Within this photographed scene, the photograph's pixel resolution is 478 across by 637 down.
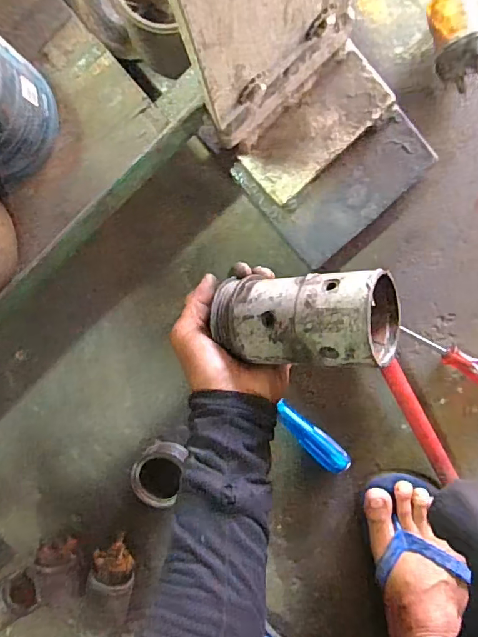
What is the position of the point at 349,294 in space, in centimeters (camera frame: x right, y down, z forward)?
(7.2, -1.5, 30.7)

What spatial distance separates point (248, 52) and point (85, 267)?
10.93 inches

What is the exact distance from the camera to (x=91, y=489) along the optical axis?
53.2 centimetres

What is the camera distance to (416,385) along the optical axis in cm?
50.2

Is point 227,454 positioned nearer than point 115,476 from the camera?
Yes

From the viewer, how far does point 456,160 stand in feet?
1.570

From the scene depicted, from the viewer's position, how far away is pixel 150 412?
519mm

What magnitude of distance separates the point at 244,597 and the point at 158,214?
0.370 meters

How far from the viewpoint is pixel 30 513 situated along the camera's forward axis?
55.1 centimetres

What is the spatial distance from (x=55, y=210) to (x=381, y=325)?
10.64 inches

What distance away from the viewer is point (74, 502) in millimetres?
540

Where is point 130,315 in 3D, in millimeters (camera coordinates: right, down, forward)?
(-119, -2, 517)

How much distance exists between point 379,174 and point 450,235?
0.361 ft

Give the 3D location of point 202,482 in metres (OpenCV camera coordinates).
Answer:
(-0.026, 0.120, 0.332)

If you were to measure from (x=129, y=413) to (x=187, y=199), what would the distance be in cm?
24.5

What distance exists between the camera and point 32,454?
1.798 ft

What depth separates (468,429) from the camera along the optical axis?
50.1cm

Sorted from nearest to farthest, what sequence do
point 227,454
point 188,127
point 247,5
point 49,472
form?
point 247,5 < point 227,454 < point 188,127 < point 49,472

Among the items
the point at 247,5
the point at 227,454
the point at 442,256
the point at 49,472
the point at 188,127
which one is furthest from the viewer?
the point at 49,472

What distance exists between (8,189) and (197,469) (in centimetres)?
27.0

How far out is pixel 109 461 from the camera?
52.8 centimetres

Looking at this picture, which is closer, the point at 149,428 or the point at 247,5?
the point at 247,5

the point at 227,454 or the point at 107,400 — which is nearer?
the point at 227,454
